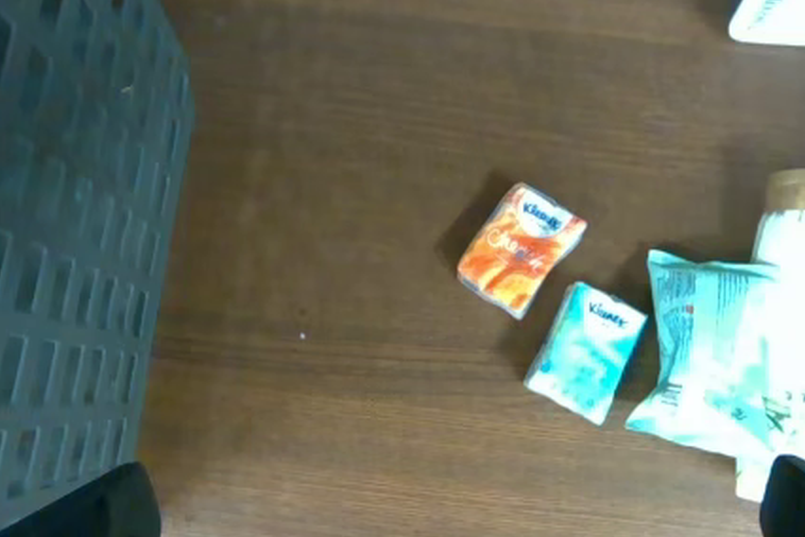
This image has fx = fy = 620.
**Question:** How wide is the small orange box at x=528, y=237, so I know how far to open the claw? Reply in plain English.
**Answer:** The small orange box at x=528, y=237 is approximately 5.0 cm in width.

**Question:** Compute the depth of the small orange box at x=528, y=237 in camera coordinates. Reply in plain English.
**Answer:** The small orange box at x=528, y=237 is at a depth of 39.6 cm.

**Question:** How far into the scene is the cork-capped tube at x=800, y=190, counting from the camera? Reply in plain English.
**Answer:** The estimated depth of the cork-capped tube at x=800, y=190 from the camera is 38.9 cm.

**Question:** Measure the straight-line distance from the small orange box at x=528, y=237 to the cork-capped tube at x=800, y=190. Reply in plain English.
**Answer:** The distance separating the small orange box at x=528, y=237 and the cork-capped tube at x=800, y=190 is roughly 17.6 cm.

